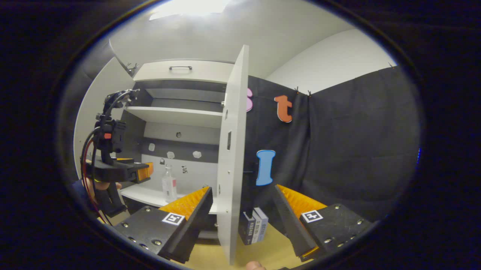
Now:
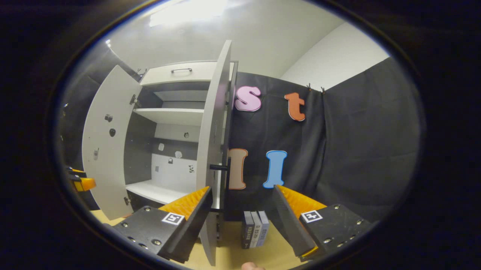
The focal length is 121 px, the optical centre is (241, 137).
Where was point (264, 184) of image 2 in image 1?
[256, 182]
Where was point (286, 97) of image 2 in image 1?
[276, 99]
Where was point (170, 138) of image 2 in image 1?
[161, 138]
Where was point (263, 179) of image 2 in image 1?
[254, 177]
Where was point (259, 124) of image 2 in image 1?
[250, 125]
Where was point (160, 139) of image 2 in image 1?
[150, 139]
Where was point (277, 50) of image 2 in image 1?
[267, 52]
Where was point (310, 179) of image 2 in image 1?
[296, 176]
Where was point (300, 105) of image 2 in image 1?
[288, 107]
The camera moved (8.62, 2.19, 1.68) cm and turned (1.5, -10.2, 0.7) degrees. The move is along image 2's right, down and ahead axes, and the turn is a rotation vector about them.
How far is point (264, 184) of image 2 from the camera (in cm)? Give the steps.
Match in image 1: (256, 182)
Lens distortion: too large to triangulate
Depth by eye ≈ 77.5 cm
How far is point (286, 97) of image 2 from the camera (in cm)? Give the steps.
Match in image 1: (276, 99)
Lens distortion: too large to triangulate
Depth by eye ≈ 86.0 cm
